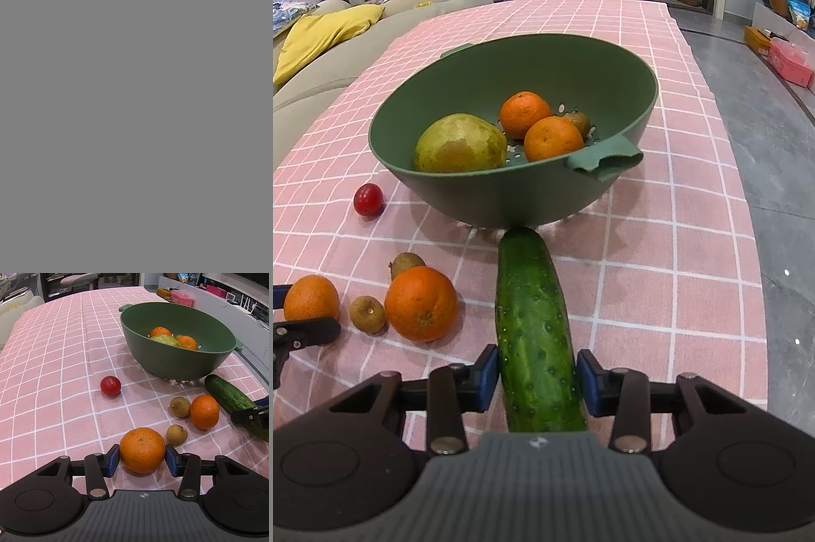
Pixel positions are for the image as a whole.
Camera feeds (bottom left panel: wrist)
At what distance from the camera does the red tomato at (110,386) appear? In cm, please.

20.7 centimetres

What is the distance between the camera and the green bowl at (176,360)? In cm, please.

18.1 centimetres

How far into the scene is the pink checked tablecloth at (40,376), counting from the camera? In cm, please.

24.6 centimetres

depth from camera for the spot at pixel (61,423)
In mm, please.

193 millimetres

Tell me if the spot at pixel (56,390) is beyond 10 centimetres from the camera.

yes

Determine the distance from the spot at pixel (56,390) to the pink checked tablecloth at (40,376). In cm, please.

6.2 centimetres

